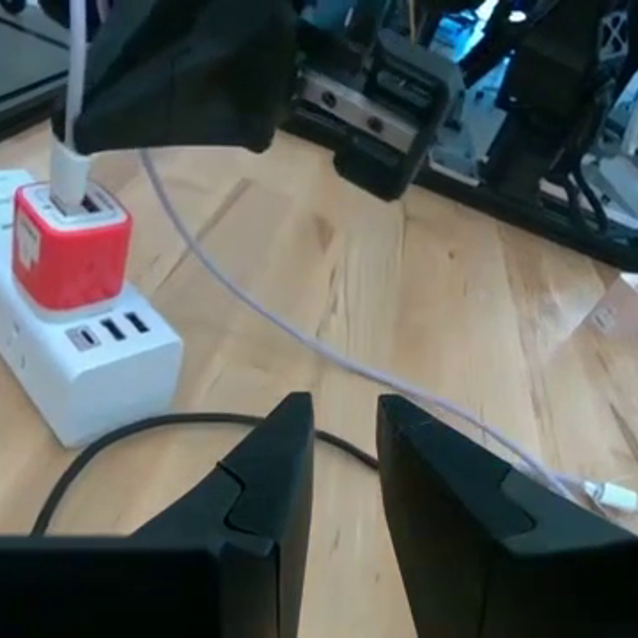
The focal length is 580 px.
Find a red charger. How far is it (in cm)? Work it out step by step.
Pixel: (71, 252)
Edges: (12, 246), (127, 249)
Apparent size = √((127 − 12)² + (249 − 246)²) = 115 px
True size ≈ 4.0 cm
Distance from the camera = focal length × true size ÷ apparent size = 580 × 4.0 ÷ 115 = 20.2 cm
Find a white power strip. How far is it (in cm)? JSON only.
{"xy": [80, 362], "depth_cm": 19.3}
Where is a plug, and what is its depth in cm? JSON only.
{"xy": [73, 174], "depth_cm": 18.6}
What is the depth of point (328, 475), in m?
0.244
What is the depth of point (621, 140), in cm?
283.2
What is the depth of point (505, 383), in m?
0.339
